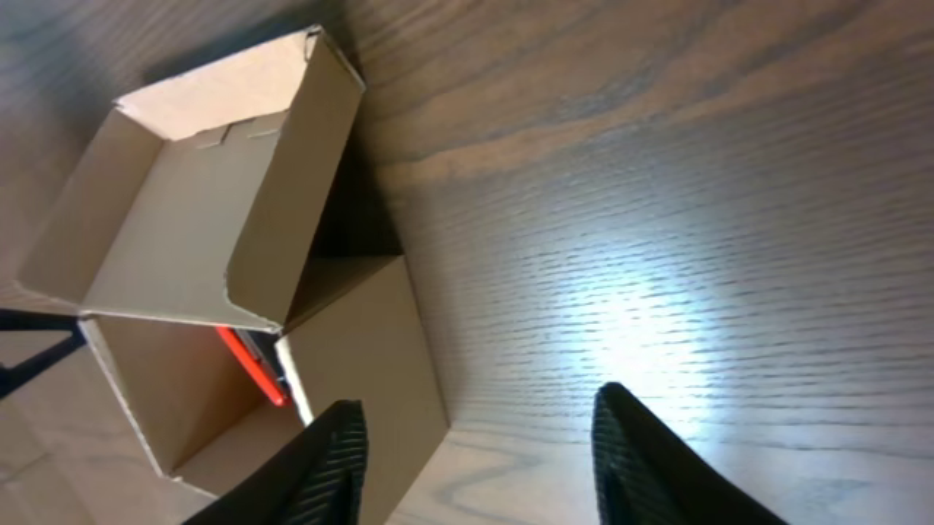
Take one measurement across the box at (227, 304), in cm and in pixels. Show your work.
Real size ≈ 20.5 cm
Opposite edges: (89, 339), (404, 261)
Apparent size = √((404 − 89)² + (339 − 261)²) = 325 px
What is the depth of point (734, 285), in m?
0.206
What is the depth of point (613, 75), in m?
0.196
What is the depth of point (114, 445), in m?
0.654
